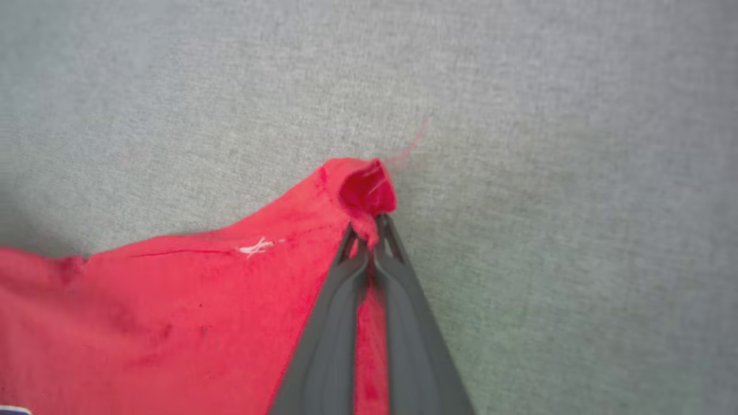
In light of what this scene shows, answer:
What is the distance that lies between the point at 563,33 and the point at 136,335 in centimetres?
26.2

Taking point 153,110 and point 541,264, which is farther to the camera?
point 153,110

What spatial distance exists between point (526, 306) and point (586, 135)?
7.6 cm

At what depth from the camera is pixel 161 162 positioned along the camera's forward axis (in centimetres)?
16.0

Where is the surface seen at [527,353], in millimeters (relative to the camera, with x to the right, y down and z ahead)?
(65, 60, 112)

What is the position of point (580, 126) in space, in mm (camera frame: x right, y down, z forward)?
(91, -33, 118)

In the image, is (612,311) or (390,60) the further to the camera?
(390,60)

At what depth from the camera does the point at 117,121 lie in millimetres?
173

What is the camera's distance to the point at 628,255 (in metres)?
0.108

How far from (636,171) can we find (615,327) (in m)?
0.063

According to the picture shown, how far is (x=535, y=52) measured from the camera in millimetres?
126

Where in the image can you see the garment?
[173, 305]

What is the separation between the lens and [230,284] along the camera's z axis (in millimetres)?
132

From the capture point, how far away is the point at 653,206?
4.27 inches

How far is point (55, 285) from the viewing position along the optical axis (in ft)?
0.538

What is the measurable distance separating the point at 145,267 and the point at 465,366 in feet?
0.558

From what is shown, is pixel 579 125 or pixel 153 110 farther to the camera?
pixel 153 110

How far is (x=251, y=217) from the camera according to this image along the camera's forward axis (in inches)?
5.58
